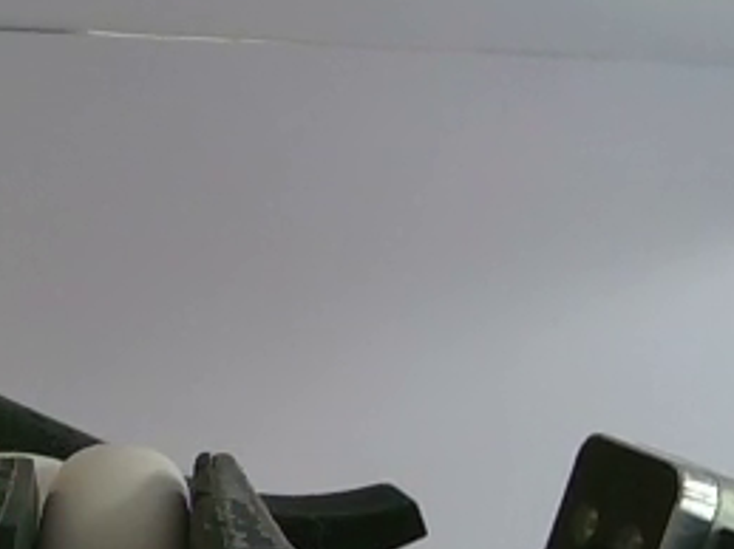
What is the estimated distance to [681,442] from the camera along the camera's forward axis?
0.914m

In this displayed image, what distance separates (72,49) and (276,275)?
0.248 meters

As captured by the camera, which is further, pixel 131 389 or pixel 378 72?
pixel 378 72

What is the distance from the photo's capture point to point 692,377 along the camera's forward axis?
36.72 inches

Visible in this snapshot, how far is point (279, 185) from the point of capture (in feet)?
2.889

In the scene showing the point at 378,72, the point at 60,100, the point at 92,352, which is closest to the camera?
the point at 92,352

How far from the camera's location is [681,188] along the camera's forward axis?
3.203 feet

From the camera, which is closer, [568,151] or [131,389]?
[131,389]

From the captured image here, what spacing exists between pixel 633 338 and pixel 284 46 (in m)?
0.367

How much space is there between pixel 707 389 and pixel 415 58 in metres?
0.356

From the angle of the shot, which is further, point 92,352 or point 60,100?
point 60,100

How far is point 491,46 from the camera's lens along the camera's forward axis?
95.3 centimetres

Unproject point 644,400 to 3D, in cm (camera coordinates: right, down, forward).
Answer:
(21.4, 10.0, 91.6)

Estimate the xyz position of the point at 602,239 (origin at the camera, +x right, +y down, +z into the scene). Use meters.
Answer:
(0.187, -0.028, 0.945)

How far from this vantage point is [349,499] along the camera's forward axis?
11.01 inches

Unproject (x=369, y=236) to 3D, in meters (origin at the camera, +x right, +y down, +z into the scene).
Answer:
(0.000, -0.030, 0.888)

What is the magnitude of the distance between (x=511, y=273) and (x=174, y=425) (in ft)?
0.983

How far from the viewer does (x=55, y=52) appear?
2.836ft

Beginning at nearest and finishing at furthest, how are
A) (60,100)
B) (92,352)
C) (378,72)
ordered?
1. (92,352)
2. (60,100)
3. (378,72)

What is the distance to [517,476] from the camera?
2.845 feet

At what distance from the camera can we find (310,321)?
854 mm

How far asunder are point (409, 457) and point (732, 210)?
357 millimetres

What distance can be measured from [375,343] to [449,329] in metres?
0.061
